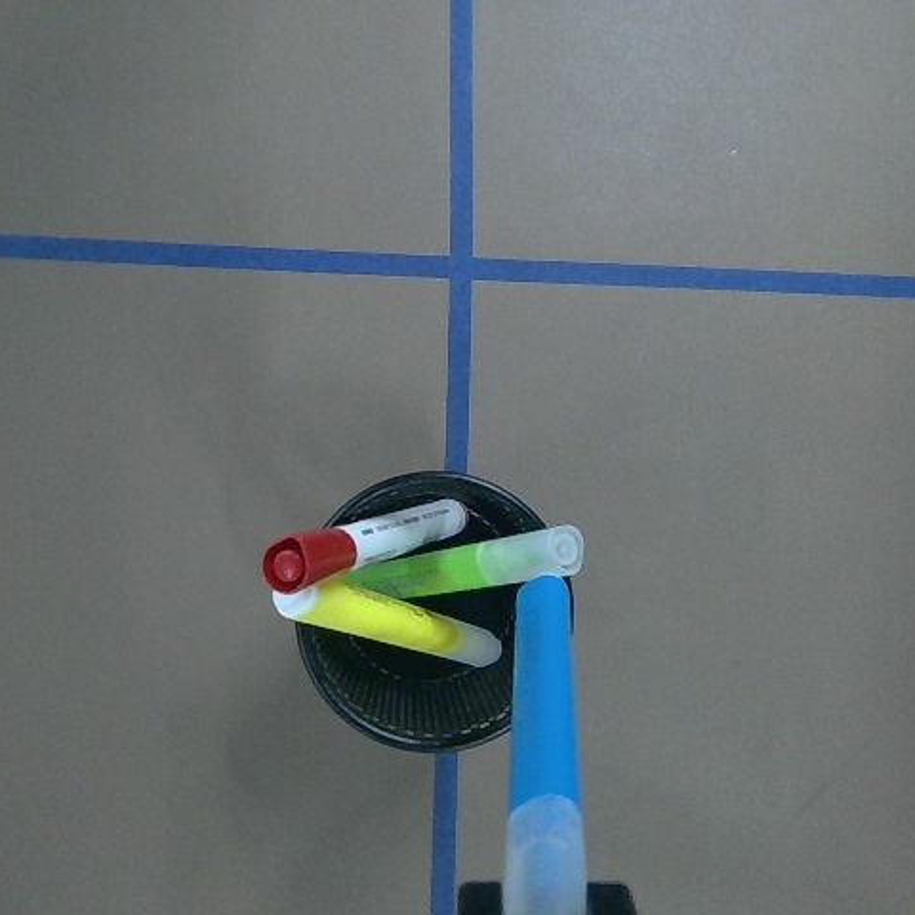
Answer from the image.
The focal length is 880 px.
If the box drawn around the green pen at (508,561) is expanded until it covers the red cap at (300,561) too, which vertical edge of the box stays where it was, the right or left one?
Right.
Someone says the blue pen at (546,839) is farther from the camera than the green pen at (508,561). Are they right?
No.
From the camera's view, to catch the red cap at (300,561) before it topples sideways into the green pen at (508,561), put the support on its right or left side?
Right.
Reading the photo as a north-up map, which of the blue pen at (546,839) or the green pen at (508,561) would you reach first when walking in from its southern edge?
The blue pen.
Relative to the blue pen at (546,839), does the green pen at (508,561) belong to the foreground or the background of the shot?
The background.
